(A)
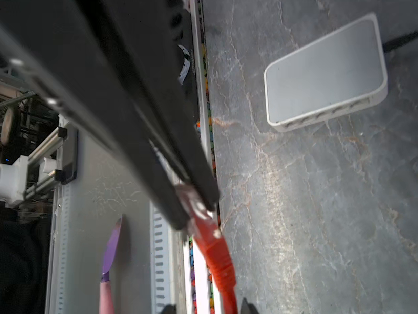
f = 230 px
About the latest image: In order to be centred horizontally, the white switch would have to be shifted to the left.
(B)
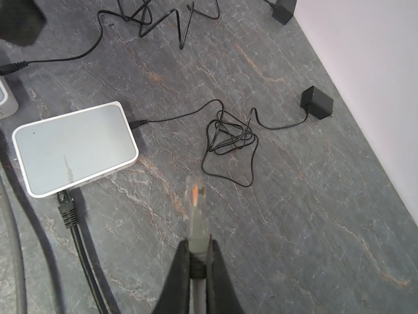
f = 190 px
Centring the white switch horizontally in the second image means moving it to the right.
